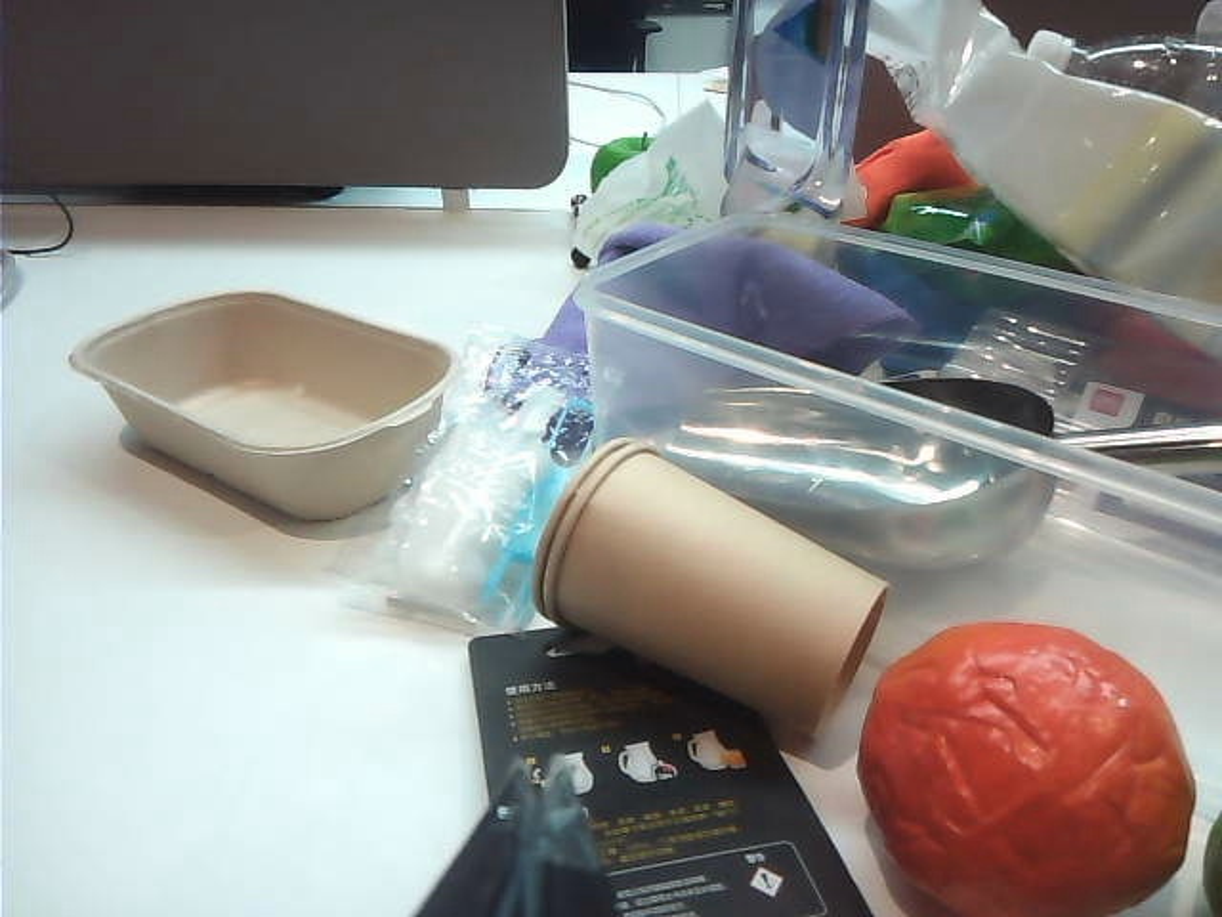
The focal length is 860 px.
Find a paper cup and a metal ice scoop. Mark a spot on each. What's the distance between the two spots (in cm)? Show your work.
Paper cup: pixel (705, 608), depth ≈ 26.1 cm
Metal ice scoop: pixel (841, 470), depth ≈ 28.9 cm
Difference in the image plane ≈ 6.3 cm
Depth difference = 28.9 - 26.1 = 2.8 cm
Total distance = sqrt(difference in the image plane^2 + depth difference^2) = sqrt(6.3^2 + 2.8^2) = 6.9 cm
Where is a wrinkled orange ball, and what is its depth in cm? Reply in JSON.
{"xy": [1022, 763], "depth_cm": 19.5}
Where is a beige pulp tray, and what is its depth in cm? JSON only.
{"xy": [268, 396], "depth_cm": 46.0}
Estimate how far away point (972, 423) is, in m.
0.243
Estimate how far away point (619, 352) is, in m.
0.327
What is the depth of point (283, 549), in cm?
35.4
